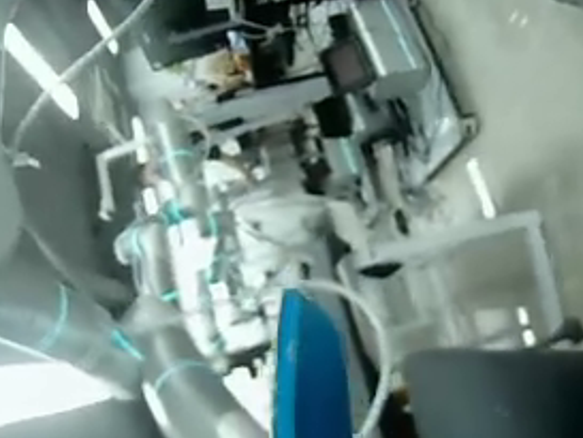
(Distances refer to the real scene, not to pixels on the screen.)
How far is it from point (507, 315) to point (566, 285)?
1.524 ft

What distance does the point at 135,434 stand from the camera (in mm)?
4303

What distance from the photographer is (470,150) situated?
172.8 cm

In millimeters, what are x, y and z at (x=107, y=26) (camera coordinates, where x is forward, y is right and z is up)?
(5428, -2451, 2761)

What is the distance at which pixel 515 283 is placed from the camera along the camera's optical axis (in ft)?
5.08

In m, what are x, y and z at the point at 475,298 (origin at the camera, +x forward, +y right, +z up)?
(1.978, 0.861, -0.343)

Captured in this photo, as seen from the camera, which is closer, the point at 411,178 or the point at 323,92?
the point at 323,92

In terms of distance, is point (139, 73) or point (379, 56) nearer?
point (379, 56)

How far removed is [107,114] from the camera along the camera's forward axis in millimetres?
5254

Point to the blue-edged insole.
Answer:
[308, 436]

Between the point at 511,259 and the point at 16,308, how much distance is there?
5.186ft

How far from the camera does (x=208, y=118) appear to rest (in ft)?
6.57

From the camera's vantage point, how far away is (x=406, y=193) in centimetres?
265.0

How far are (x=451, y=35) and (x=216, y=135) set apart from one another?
3.616 feet

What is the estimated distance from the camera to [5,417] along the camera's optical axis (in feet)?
5.90

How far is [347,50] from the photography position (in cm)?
177.6

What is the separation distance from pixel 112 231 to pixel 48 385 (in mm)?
2900

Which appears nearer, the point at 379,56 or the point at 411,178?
the point at 379,56
